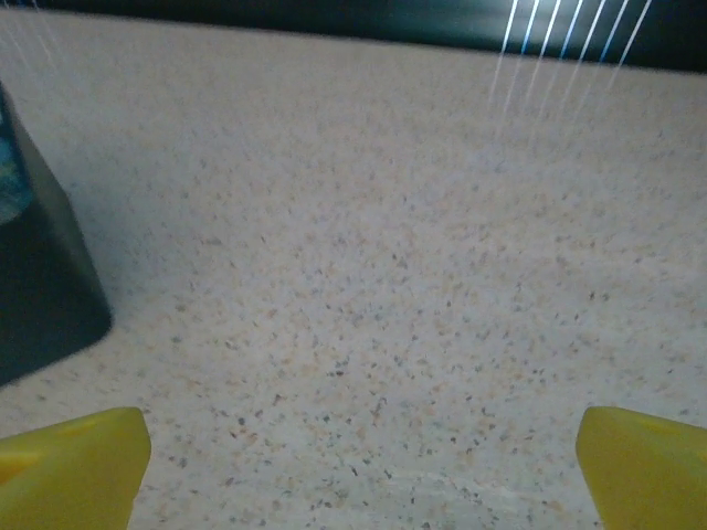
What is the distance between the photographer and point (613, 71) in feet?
1.260

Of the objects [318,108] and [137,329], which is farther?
[318,108]

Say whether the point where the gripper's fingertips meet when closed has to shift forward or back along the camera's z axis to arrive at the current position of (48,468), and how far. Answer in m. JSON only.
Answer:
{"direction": "back", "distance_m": 0.026}

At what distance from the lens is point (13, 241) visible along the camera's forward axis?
0.140 metres

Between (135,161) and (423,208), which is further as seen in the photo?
(135,161)

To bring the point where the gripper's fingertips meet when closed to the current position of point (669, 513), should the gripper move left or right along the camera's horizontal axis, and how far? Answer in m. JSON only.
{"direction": "right", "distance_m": 0.049}

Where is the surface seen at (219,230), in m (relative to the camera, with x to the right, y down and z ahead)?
(-0.075, -0.022, 0.239)

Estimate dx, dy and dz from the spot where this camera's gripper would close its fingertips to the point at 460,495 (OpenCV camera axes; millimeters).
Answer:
(36, 46, 60)

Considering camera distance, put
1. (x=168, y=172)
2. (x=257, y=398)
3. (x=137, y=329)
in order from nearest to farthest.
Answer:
1. (x=257, y=398)
2. (x=137, y=329)
3. (x=168, y=172)

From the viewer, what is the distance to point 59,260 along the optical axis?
0.158m

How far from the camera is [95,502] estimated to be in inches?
3.07

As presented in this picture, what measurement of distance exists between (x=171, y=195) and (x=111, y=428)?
0.200 meters

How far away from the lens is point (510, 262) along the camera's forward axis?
0.228 metres

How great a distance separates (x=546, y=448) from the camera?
16.4 cm

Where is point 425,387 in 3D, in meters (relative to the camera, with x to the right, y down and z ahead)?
(0.029, 0.049, 0.180)

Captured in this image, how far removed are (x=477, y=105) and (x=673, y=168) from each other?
14.1cm

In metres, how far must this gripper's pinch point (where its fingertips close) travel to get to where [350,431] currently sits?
0.080

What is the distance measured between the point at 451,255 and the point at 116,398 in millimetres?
169

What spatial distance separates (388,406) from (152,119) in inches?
10.61

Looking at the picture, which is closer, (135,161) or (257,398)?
(257,398)

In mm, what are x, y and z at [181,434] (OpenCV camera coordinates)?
(-67, 63, 165)

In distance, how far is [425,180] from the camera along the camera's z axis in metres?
0.272

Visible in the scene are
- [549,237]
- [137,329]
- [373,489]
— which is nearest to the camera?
[373,489]

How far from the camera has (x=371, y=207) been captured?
254 millimetres

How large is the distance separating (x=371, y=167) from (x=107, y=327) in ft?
0.578

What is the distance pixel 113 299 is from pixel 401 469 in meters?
0.154

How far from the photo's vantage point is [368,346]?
0.632 feet
